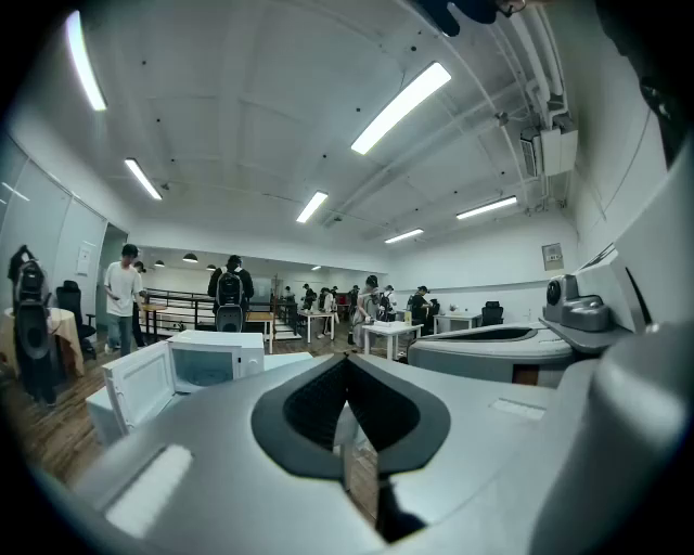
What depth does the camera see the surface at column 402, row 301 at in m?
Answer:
roughly 5.75 m
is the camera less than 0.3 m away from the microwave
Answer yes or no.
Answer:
no
